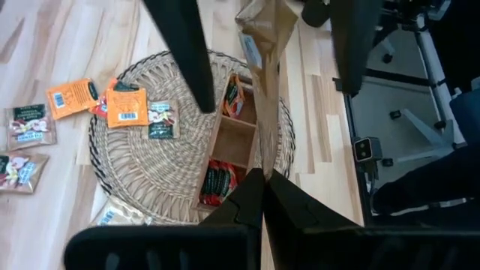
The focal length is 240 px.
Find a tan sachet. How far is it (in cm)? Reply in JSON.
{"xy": [22, 166], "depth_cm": 37.3}
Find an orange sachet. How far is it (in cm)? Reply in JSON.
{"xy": [72, 97], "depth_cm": 42.0}
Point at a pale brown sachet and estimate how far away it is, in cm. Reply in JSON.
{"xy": [31, 123], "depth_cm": 39.5}
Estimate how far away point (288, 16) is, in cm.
9.0
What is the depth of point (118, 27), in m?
0.496
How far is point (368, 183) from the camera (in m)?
0.503
